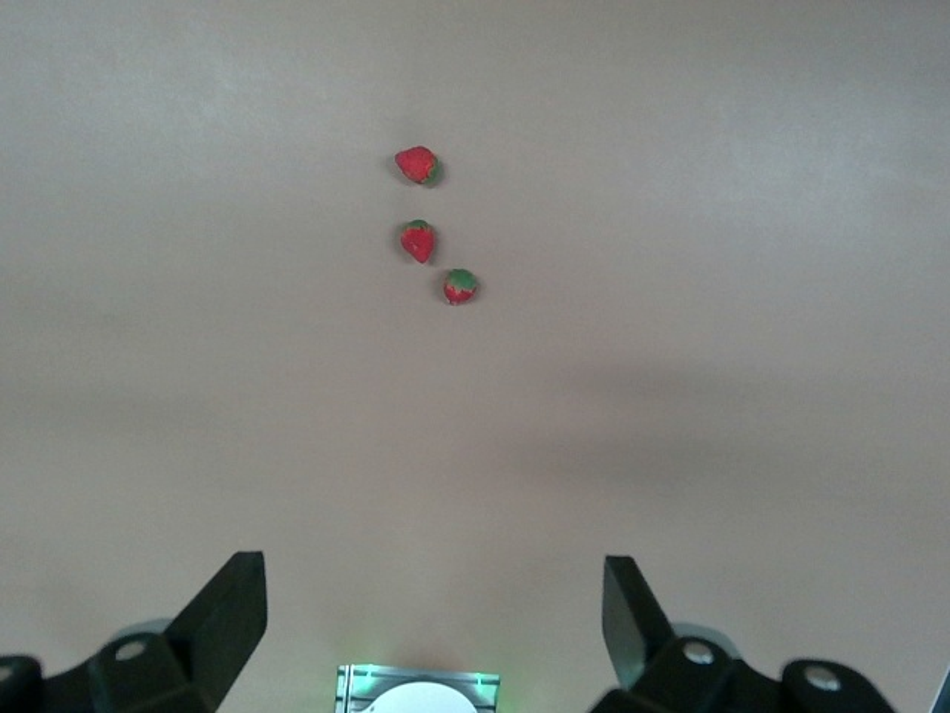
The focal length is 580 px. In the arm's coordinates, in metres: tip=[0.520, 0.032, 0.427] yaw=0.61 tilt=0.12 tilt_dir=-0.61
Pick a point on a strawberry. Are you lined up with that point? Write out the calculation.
Strawberry: pixel (417, 162)
Where the gripper would land: (445, 320)
Offset right in the image ≈ -0.022 m
Offset up in the image ≈ 0.150 m
Image right, in the arm's axes = (cos(yaw), sin(yaw)) = (cos(0.61), sin(0.61)) = (0.820, 0.573)
Image up, in the arm's axes = (-sin(yaw), cos(yaw)) = (-0.573, 0.820)
Move = offset right * image right + offset up * image up = -0.022 * (0.820, 0.573) + 0.150 * (-0.573, 0.820) = (-0.104, 0.110) m
Target = tip + move = (0.520, 0.032) + (-0.104, 0.110) = (0.416, 0.142) m
Length of the move = sqrt((-0.104)^2 + 0.110^2) = 0.151 m
Lined up (within 0.02 m)? 0.151 >= 0.02, so no
